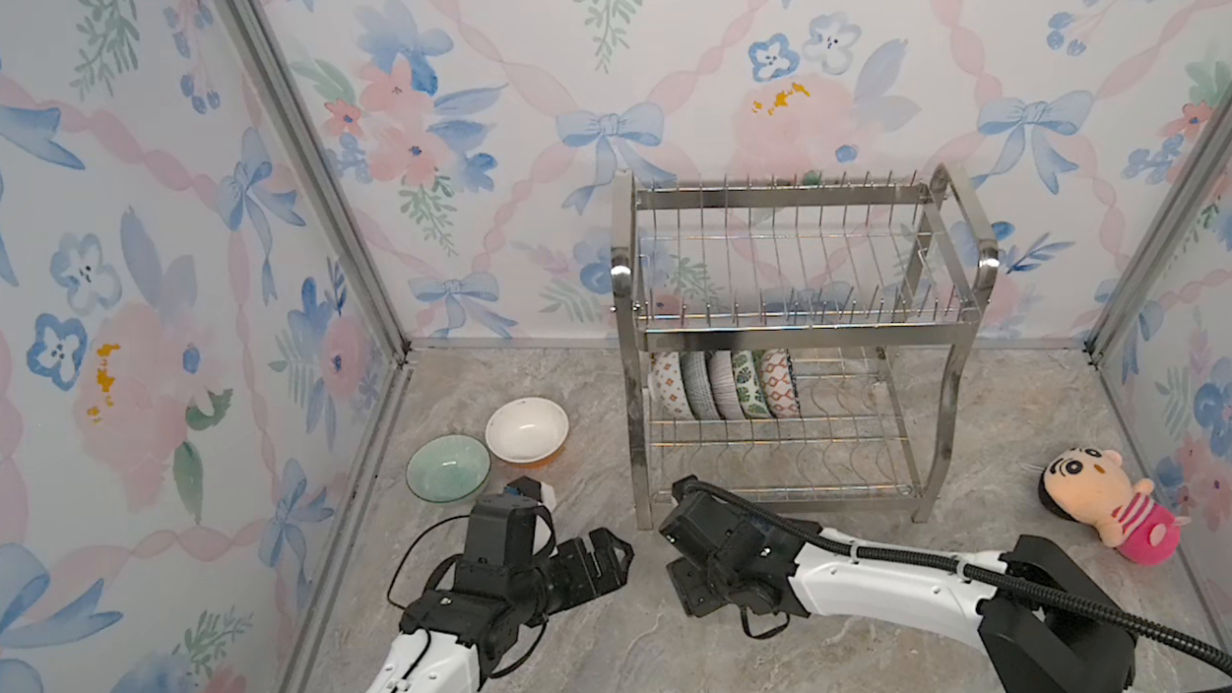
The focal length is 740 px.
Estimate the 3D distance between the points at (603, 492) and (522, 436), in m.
0.145
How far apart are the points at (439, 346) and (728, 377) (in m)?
0.528
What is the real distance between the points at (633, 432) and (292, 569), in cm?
49.9
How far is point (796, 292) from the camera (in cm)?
119.5
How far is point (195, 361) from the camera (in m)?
0.776
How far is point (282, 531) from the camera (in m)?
0.940
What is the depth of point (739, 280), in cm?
112.3
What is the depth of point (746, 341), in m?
1.016
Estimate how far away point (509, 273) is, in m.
1.157
